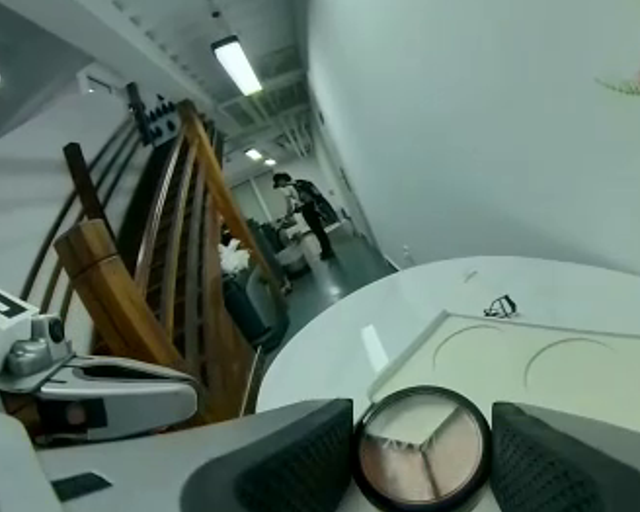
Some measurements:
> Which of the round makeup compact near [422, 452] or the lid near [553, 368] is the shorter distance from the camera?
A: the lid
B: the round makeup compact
B
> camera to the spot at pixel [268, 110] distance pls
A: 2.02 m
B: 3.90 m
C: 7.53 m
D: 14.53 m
B
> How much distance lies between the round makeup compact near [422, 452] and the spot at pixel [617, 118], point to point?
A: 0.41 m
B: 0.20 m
A
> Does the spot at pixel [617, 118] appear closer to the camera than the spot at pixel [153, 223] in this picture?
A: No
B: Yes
B
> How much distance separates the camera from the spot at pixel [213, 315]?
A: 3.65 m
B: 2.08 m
B
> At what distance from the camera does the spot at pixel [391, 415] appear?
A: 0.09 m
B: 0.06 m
A
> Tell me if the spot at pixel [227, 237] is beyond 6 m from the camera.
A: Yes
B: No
B
